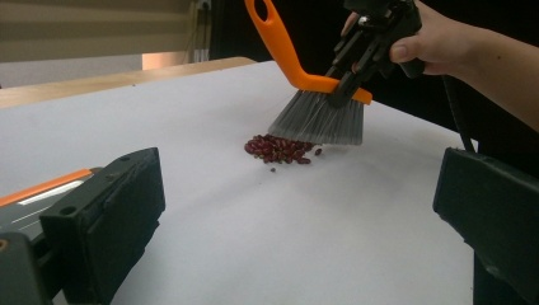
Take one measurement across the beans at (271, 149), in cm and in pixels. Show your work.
Real size ~ 7.9 cm
Edge pixels: (244, 145), (304, 155)
Apparent size = sqrt((304 - 244)**2 + (155 - 145)**2) = 61 px
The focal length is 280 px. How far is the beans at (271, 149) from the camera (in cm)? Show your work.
Distance = focal length * real size / apparent size = 280 * 7.9 / 61 = 36.3 cm
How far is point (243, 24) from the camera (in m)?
1.394
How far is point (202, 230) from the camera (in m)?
0.232
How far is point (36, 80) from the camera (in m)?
1.334
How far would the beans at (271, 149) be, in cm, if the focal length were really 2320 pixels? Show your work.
Distance = focal length * real size / apparent size = 2320 * 7.9 / 61 = 300.5 cm
